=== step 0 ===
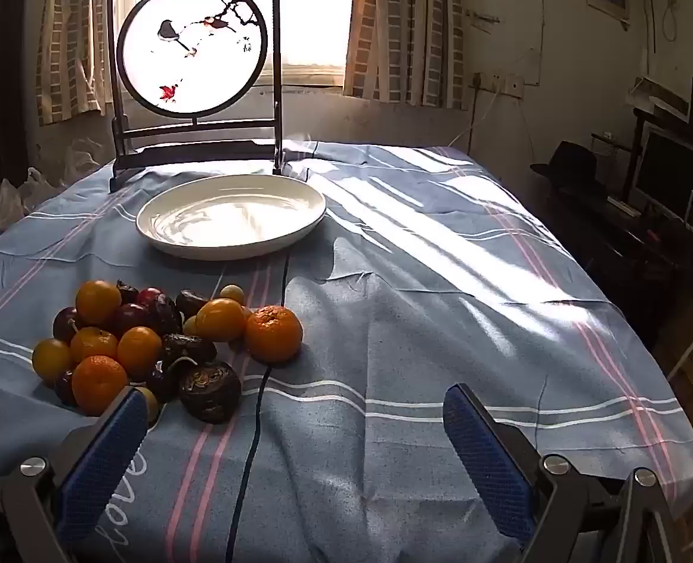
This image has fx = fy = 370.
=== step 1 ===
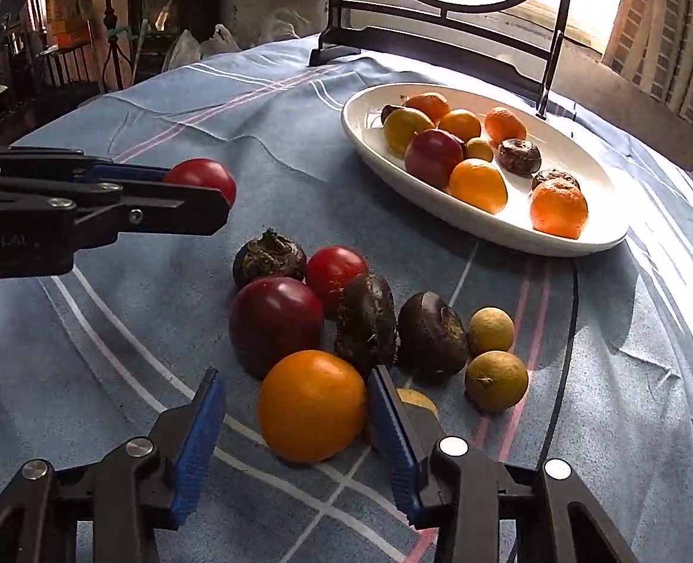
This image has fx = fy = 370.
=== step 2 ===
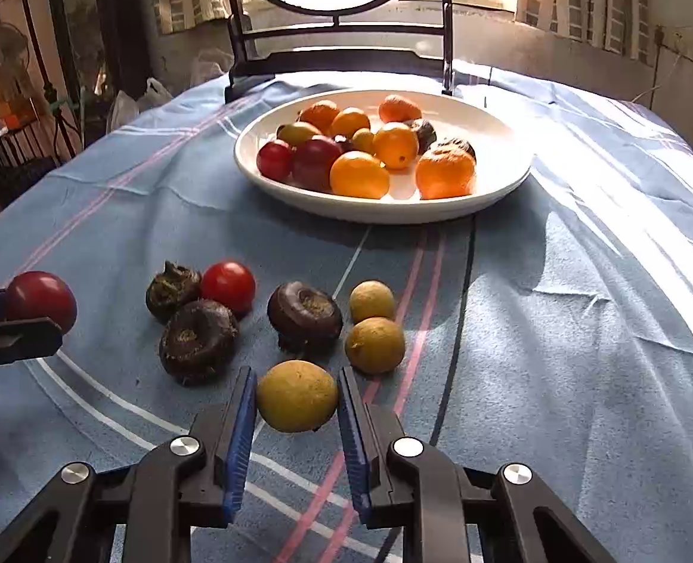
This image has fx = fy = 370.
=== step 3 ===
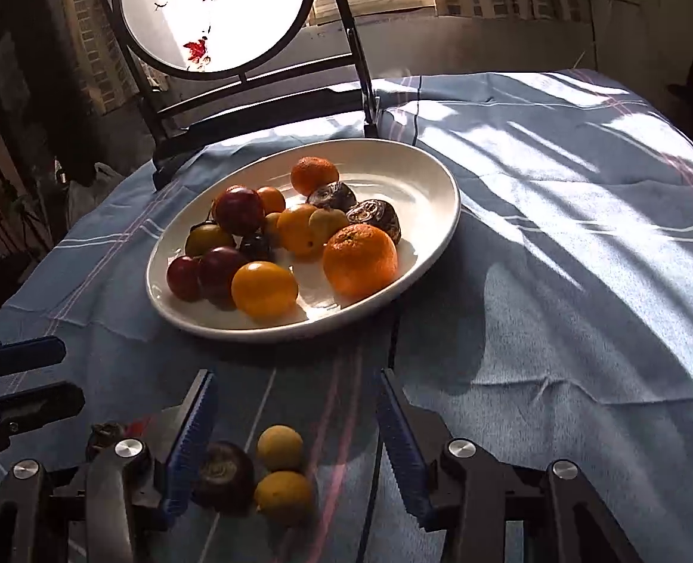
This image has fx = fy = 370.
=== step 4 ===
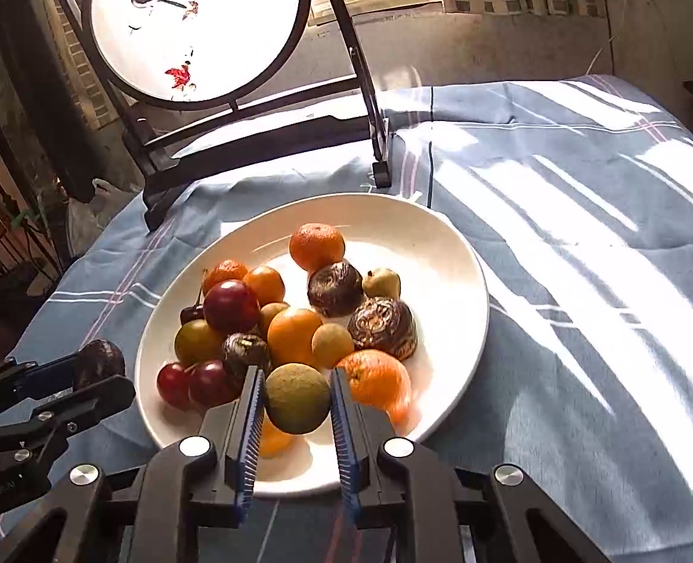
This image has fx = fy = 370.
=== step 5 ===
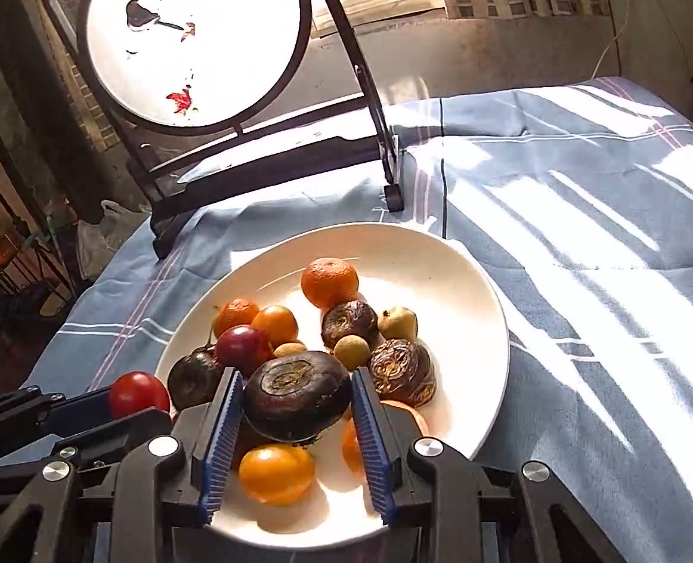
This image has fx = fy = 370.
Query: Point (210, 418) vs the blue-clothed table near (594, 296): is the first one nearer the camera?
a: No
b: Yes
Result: b
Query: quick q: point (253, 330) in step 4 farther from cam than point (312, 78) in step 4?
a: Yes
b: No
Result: b
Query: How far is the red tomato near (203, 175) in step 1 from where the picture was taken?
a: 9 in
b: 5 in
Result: b
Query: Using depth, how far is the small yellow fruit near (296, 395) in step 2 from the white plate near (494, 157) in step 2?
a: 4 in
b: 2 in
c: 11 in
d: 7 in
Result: c
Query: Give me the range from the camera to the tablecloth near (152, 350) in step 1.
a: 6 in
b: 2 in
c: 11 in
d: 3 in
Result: a
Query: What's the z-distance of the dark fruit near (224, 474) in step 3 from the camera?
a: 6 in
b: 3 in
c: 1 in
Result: a
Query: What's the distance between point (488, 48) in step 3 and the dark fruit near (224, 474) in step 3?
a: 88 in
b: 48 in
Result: b
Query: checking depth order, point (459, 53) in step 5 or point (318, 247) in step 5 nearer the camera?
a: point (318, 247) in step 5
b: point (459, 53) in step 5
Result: a
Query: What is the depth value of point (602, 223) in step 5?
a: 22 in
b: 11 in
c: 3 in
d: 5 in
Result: b
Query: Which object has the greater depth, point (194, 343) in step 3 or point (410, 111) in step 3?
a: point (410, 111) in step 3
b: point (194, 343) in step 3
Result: a
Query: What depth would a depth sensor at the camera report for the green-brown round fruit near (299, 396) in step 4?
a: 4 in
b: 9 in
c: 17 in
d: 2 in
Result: a
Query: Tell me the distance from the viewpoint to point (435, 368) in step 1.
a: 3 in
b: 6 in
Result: b
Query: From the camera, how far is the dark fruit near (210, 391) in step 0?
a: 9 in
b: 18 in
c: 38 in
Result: a
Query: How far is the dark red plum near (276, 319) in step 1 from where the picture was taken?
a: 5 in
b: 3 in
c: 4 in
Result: a
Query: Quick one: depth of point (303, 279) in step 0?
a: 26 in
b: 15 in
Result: b
